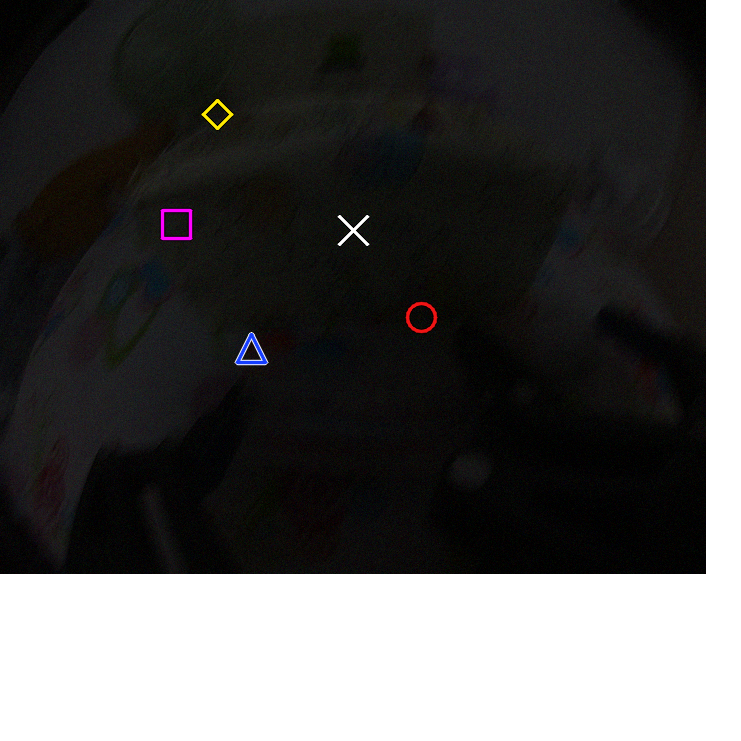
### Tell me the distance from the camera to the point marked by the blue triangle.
13.9 cm

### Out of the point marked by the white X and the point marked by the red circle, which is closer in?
the point marked by the white X

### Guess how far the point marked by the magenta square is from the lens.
8.2 cm

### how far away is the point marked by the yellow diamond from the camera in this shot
34.7 cm

